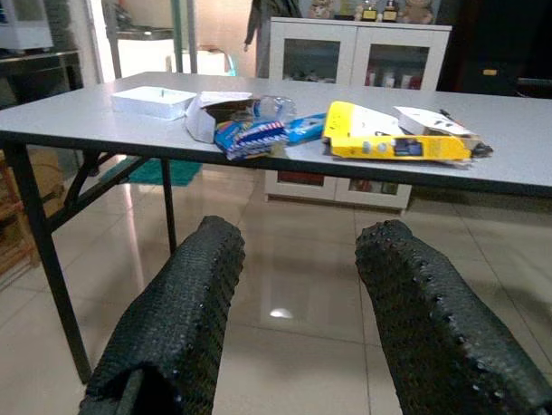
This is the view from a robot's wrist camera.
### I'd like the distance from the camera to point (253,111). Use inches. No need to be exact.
23

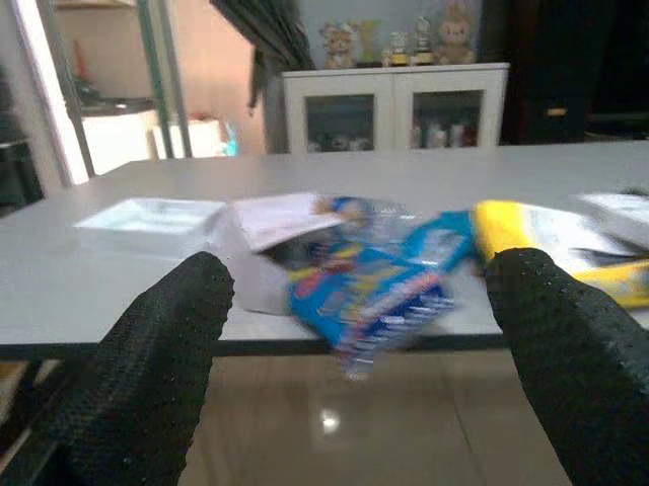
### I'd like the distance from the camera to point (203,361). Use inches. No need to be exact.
3

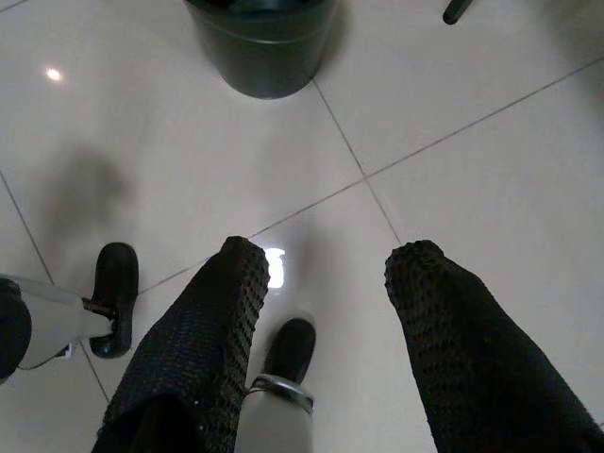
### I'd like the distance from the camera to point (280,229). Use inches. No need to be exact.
26

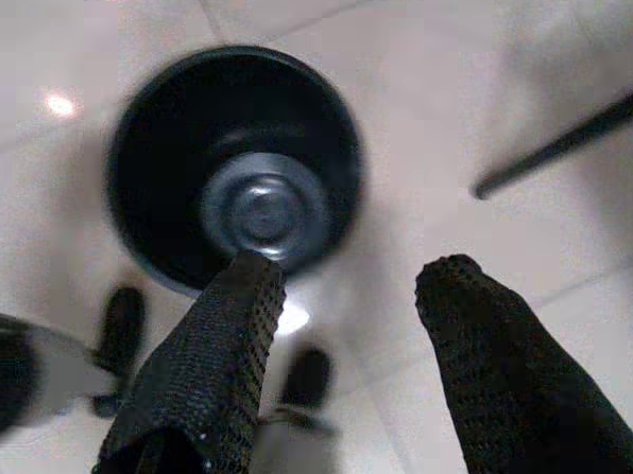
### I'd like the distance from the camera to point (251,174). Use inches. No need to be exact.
26

